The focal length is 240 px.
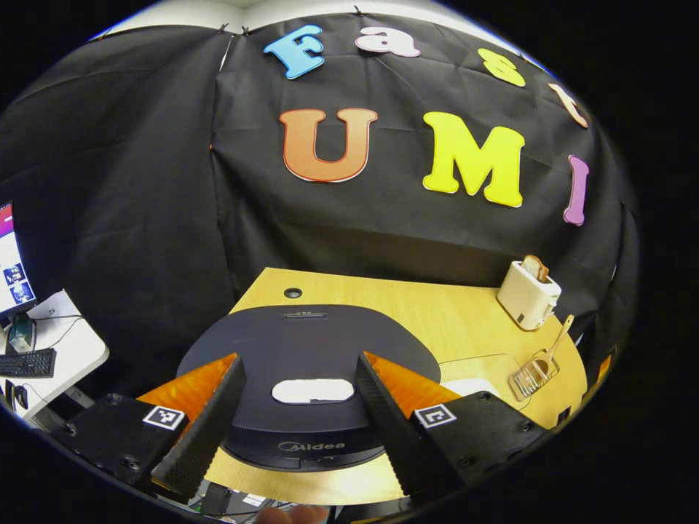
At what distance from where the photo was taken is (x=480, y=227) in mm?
631

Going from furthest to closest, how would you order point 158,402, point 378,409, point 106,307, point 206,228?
point 206,228 > point 106,307 > point 378,409 > point 158,402

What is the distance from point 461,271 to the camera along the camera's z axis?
0.733m

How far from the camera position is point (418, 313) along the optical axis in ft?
2.002

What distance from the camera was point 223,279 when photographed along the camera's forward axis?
3.038 ft

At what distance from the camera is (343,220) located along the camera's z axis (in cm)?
71.9

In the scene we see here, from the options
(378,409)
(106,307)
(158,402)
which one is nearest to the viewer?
(158,402)

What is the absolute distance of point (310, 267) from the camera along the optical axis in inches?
32.48

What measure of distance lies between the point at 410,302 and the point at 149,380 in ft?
3.840

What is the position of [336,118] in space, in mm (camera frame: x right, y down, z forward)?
(-14, -513, 605)

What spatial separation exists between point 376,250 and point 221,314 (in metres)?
0.792

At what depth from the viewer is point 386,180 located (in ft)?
2.134

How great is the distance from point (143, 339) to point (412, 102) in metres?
1.363

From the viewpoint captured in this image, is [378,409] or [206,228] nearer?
[378,409]

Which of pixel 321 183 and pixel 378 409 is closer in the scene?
pixel 378 409

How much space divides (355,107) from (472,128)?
364mm

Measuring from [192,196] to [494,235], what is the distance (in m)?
1.050

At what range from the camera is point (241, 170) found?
704mm

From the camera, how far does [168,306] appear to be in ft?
2.282

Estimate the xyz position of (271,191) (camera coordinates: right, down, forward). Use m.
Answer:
(-0.254, -0.277, 0.720)

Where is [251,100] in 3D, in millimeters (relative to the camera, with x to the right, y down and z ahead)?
(-321, -699, 607)

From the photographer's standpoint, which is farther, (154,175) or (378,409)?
(154,175)

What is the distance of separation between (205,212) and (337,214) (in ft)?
1.711
